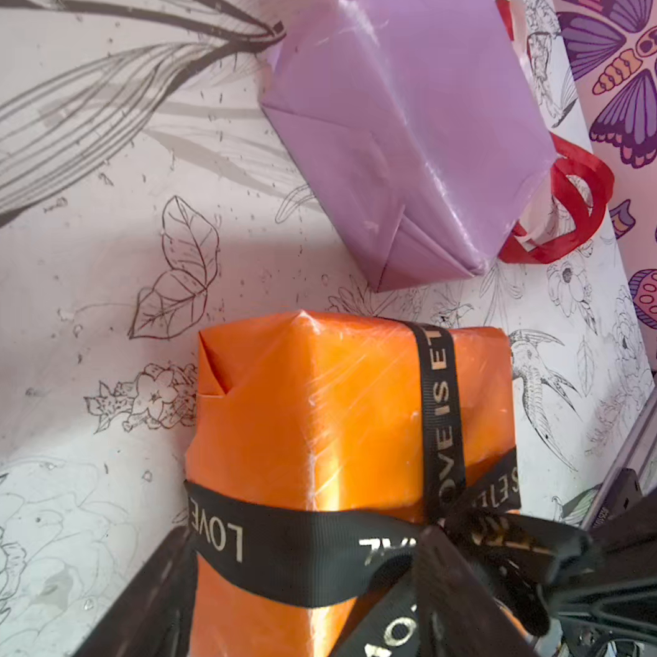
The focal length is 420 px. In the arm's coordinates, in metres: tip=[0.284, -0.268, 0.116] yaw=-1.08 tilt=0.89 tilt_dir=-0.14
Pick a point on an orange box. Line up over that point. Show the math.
Orange box: pixel (314, 414)
Spot straight below the gripper: (202, 503)
Gap right in the picture ≈ 0.018 m
Gap up in the picture ≈ 0.029 m
Picture right, in the arm's axes = (cos(yaw), sin(yaw)) = (cos(-1.08), sin(-1.08)) = (0.471, -0.882)
Picture up, in the arm's axes = (-sin(yaw), cos(yaw)) = (0.882, 0.471)
Move = gap right × picture right + gap up × picture up = 0.018 × (0.471, -0.882) + 0.029 × (0.882, 0.471) = (0.034, -0.002) m
New position = tip + move = (0.284, -0.268) + (0.034, -0.002) = (0.318, -0.270) m
Length of the move = √(0.034² + (-0.002)²) = 0.034 m
Lined up before moving (within 0.02 m)? 0.034 ≥ 0.02, so no
